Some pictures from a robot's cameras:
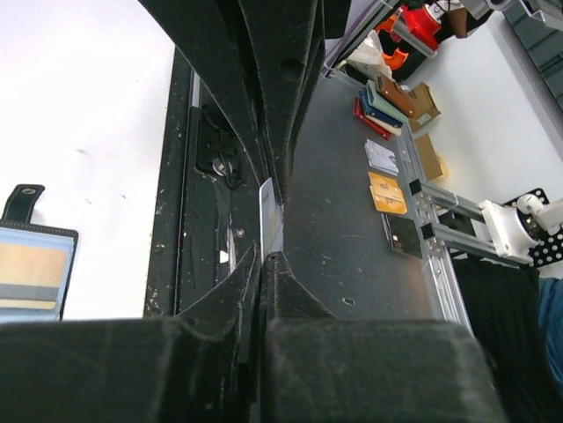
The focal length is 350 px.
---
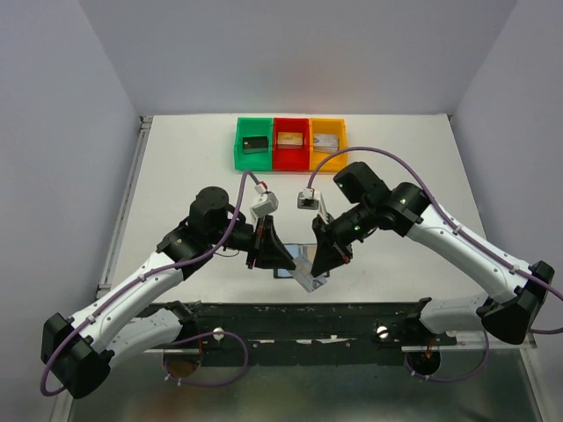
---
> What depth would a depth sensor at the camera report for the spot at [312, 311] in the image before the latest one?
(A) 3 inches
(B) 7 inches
(A) 3 inches
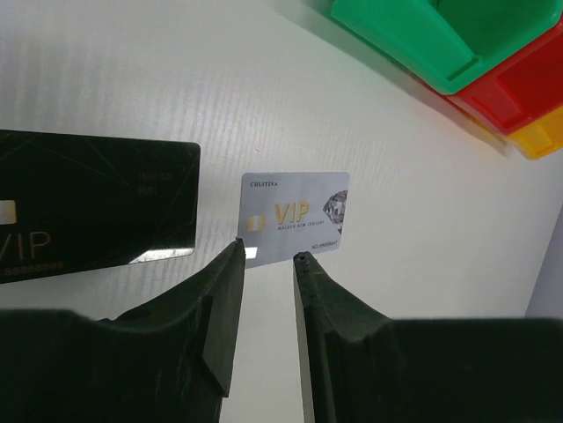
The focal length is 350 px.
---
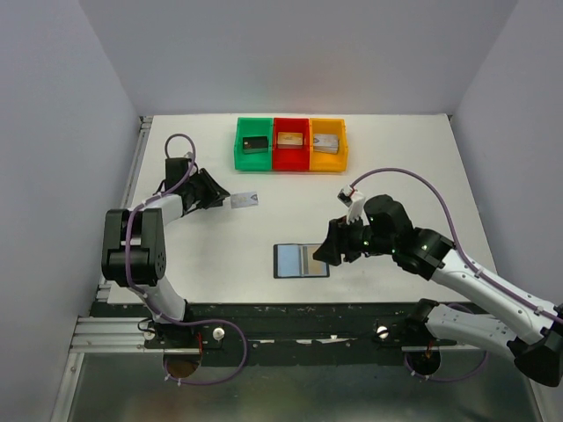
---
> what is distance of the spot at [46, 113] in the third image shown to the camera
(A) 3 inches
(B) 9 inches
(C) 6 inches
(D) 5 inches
(D) 5 inches
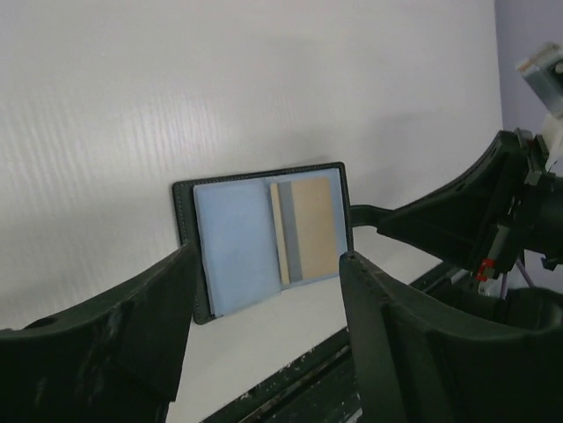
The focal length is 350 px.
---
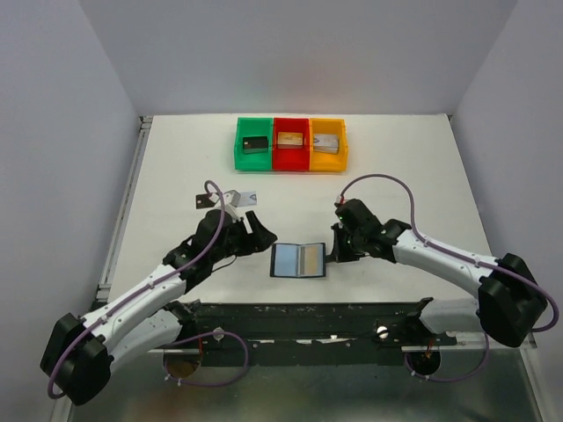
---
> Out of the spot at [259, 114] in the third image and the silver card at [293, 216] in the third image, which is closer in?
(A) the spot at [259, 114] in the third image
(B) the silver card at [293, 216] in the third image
(A) the spot at [259, 114] in the third image
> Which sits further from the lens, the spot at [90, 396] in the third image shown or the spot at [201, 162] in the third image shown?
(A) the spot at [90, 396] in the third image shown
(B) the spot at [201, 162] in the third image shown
(B) the spot at [201, 162] in the third image shown
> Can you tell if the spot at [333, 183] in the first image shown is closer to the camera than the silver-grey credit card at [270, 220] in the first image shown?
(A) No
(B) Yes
(A) No
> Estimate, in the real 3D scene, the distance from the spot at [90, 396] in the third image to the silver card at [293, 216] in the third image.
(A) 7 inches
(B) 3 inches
(A) 7 inches
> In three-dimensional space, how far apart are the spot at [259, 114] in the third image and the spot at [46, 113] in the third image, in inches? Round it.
4 inches
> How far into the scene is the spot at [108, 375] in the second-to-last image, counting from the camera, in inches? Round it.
3 inches
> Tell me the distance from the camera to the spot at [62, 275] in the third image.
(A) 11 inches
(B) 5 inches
(B) 5 inches
